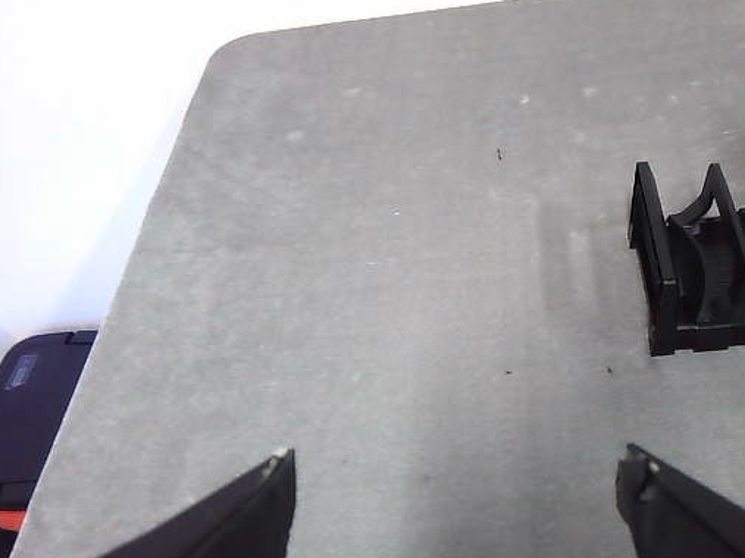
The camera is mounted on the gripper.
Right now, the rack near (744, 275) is 14.0 inches from the gripper tips.
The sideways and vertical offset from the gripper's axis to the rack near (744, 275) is 7.2 inches to the right and 1.7 inches down.
